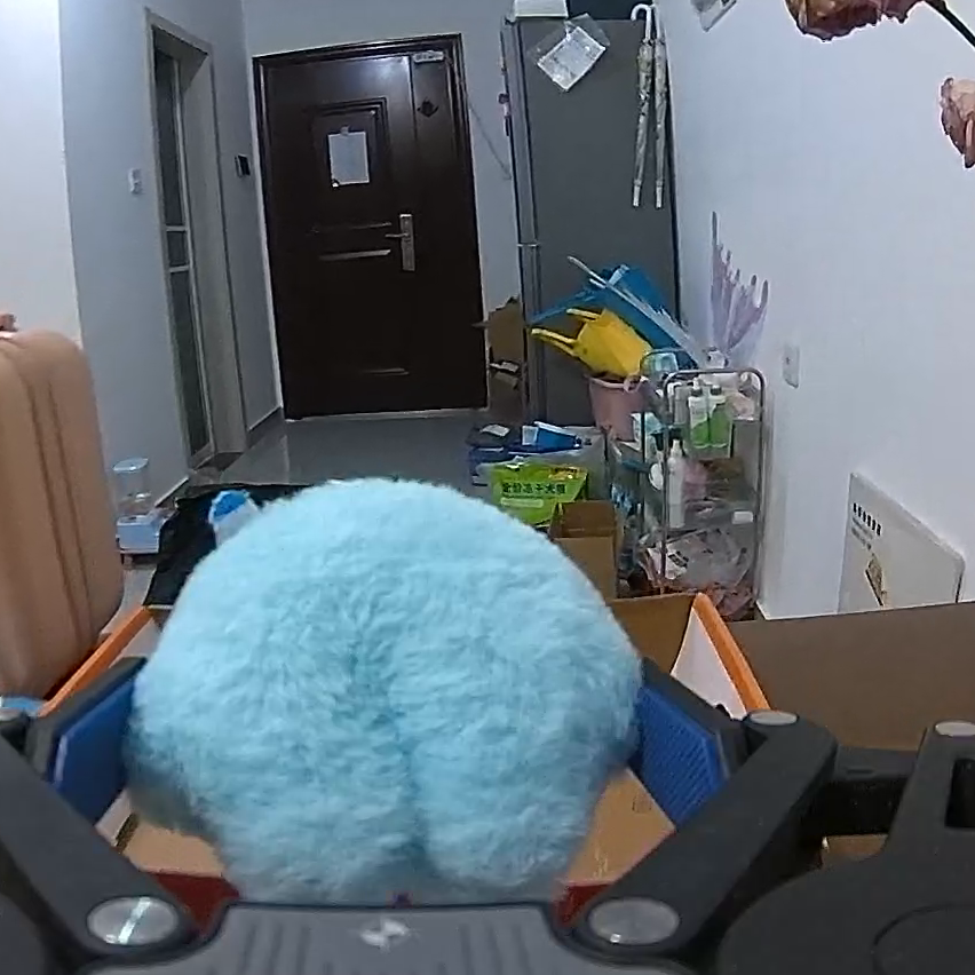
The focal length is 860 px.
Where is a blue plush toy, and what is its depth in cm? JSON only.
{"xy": [387, 688], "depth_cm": 12.4}
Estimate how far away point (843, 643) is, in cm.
50.7
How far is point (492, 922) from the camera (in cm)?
6.1
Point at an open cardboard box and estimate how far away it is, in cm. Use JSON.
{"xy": [724, 654], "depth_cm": 38.6}
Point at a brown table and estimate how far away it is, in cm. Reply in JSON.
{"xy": [902, 676], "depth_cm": 45.5}
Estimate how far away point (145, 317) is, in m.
3.226
